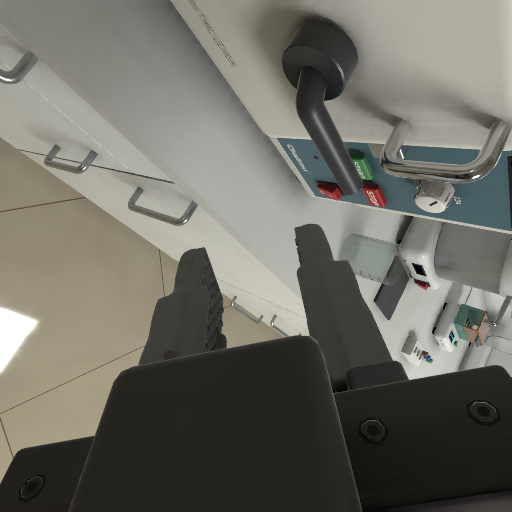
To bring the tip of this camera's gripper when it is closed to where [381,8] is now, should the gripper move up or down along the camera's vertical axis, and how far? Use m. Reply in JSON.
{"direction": "up", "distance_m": 0.133}

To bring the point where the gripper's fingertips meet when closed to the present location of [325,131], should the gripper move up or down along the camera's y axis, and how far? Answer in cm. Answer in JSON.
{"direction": "up", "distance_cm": 8.5}

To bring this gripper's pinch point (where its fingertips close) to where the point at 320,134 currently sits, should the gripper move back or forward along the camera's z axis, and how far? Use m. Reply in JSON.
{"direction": "forward", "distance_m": 0.093}

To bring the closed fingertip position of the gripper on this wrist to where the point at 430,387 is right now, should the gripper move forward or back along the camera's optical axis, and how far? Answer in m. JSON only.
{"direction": "back", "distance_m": 0.091}

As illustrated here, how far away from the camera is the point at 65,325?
127.2 cm

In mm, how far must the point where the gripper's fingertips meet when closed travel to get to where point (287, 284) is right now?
480

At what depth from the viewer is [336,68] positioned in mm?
223

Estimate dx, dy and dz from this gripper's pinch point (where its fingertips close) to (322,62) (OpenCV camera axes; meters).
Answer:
(0.039, -0.117, 0.066)

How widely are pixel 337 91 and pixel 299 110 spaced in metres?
0.026

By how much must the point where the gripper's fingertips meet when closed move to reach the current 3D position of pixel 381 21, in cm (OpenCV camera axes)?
(6.7, -13.0, 4.8)

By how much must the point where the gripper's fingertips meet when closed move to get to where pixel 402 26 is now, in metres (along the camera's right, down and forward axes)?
(0.077, -0.125, 0.044)

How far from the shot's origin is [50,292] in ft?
3.972

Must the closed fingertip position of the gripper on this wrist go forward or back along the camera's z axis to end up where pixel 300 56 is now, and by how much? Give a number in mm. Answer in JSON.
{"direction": "forward", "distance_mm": 71}

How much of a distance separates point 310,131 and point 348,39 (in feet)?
0.182

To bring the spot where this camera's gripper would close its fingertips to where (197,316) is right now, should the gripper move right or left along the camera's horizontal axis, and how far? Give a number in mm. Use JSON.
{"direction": "left", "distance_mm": 18}

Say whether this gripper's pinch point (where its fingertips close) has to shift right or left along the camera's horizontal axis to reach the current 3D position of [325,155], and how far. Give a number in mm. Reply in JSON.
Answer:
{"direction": "right", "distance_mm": 48}

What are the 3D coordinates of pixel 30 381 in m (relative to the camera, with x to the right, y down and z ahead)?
(-0.726, 0.404, 1.236)

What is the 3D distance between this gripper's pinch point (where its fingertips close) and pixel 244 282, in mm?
841

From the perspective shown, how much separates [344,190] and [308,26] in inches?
4.63

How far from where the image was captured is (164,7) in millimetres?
354
